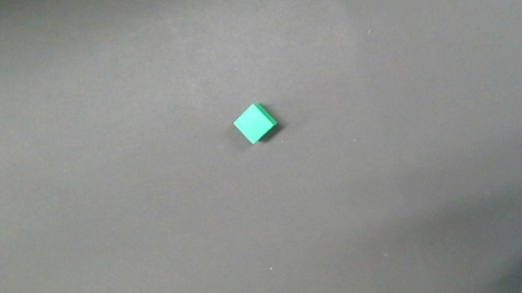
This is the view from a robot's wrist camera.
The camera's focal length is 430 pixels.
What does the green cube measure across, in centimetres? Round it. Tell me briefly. About 4 centimetres.
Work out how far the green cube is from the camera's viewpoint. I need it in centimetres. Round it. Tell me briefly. The camera is 55 centimetres from the green cube.
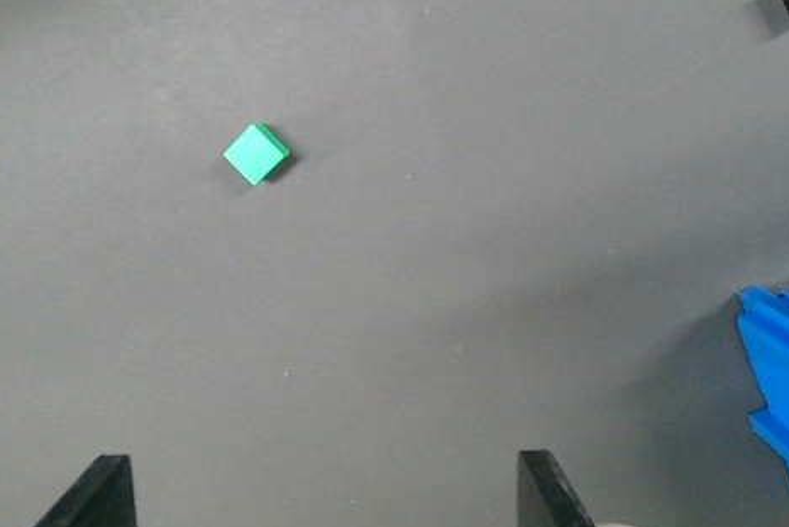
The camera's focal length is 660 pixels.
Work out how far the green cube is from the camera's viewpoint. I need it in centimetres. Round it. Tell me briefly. The camera is 55 centimetres from the green cube.
